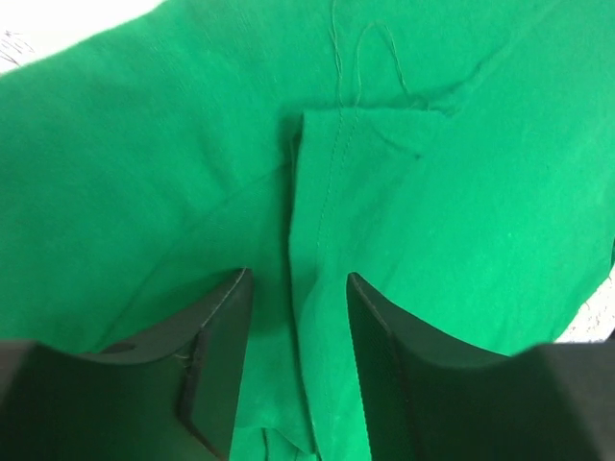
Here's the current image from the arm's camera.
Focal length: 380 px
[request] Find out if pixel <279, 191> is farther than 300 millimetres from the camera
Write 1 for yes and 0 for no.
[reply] 0
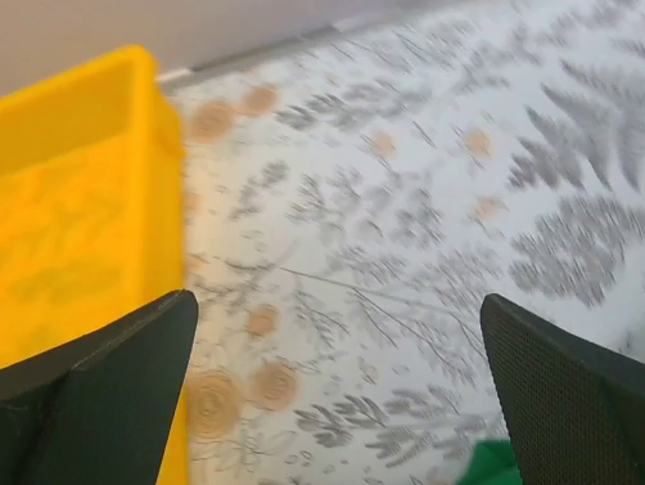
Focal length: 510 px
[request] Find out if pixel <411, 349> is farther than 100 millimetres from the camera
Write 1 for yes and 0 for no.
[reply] 1
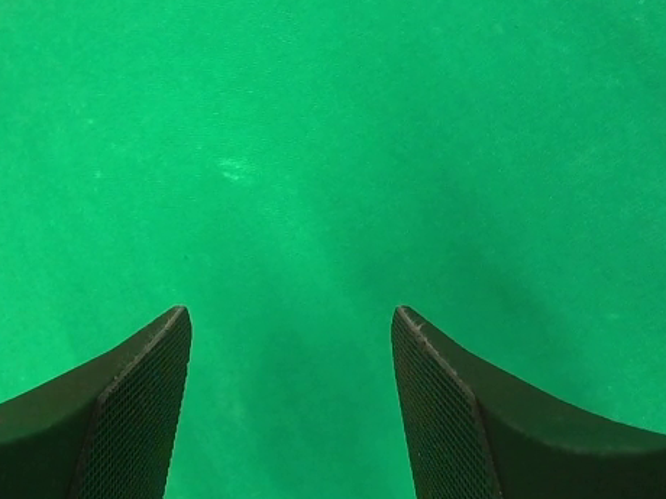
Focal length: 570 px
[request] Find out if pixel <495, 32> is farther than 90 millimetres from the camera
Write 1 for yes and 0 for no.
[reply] 1
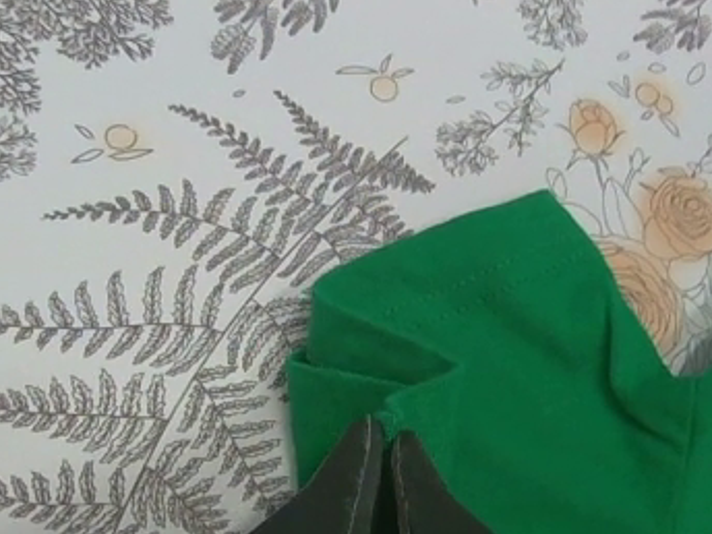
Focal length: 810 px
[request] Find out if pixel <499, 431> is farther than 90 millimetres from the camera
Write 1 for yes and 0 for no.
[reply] 1
